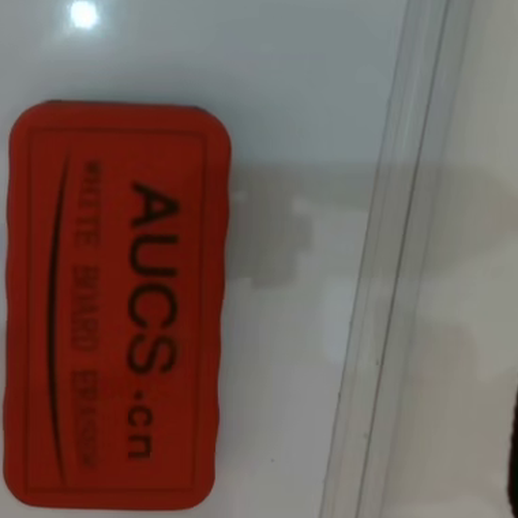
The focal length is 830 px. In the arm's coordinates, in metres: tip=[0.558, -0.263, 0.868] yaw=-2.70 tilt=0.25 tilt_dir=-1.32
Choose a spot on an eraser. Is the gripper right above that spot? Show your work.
Eraser: at (115, 300)
Where the gripper would land: (152, 268)
Gap right in the image ≈ -0.010 m
Gap up in the image ≈ -0.009 m
Image right, in the arm's axes = (cos(yaw), sin(yaw)) = (cos(-2.70), sin(-2.70)) = (-0.904, -0.427)
Image up, in the arm's axes = (-sin(yaw), cos(yaw)) = (0.427, -0.904)
Move = gap right · image right + gap up · image up = -0.010 · (-0.904, -0.427) + (-0.009) · (0.427, -0.904) = (0.005, 0.012) m
Goal = tip + move = (0.558, -0.263) + (0.005, 0.012) = (0.563, -0.251) m
Length of the move = √(0.005² + 0.012²) = 0.013 m
Lined up (within 0.02 m)? 0.013 < 0.02, so yes
